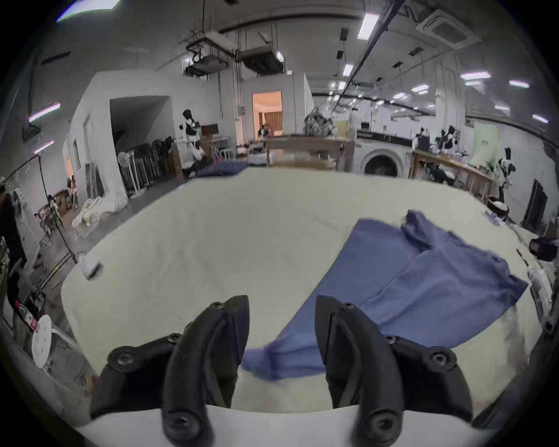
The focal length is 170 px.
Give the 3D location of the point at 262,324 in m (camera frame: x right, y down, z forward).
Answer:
(-0.026, 0.150, 0.217)

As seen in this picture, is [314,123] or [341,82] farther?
[341,82]

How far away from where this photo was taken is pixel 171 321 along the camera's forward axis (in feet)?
0.654

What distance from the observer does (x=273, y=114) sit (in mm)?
5534

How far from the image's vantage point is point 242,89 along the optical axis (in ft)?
16.117

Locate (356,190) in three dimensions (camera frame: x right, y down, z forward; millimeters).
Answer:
(333, -146, 666)

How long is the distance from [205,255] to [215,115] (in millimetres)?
6452

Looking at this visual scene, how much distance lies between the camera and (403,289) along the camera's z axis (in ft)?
0.804

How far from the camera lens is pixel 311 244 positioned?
0.373 meters

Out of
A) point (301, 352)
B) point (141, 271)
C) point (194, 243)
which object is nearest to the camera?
point (301, 352)

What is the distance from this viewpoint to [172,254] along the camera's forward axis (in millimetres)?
335

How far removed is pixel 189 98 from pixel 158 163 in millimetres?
2314

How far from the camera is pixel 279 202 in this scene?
56.1 centimetres

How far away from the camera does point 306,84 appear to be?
4.904 m

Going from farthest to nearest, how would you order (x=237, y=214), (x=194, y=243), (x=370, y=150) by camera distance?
(x=370, y=150) > (x=237, y=214) > (x=194, y=243)

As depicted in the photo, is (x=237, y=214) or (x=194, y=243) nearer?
(x=194, y=243)

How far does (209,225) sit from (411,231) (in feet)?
1.871

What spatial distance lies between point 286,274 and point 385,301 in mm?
190

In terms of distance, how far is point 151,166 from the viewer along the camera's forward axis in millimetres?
3529

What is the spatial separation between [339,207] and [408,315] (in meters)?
0.393

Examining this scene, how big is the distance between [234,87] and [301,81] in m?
2.445

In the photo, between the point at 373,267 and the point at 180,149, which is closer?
the point at 373,267

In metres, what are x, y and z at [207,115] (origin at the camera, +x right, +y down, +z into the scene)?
(-2.485, -3.714, 4.579)
